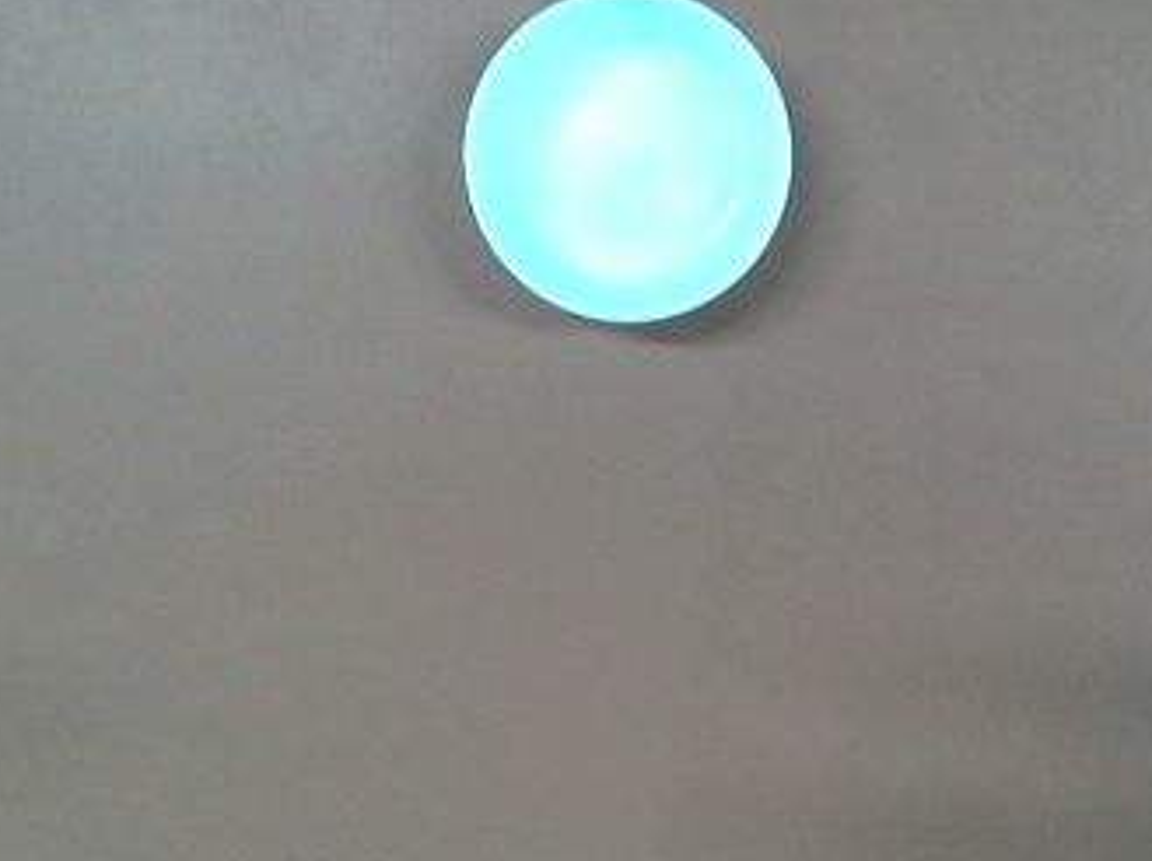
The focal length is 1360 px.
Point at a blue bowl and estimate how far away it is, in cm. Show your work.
Position in the image: (625, 152)
Edge pixels: (463, 155), (793, 155)
Apparent size = 793 − 463 = 330 px
True size ≈ 12.4 cm
Distance = focal length × true size / apparent size = 1360 × 12.4 / 330 = 51.1 cm
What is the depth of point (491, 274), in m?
0.544
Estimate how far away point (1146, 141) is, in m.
0.534
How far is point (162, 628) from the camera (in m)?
0.564
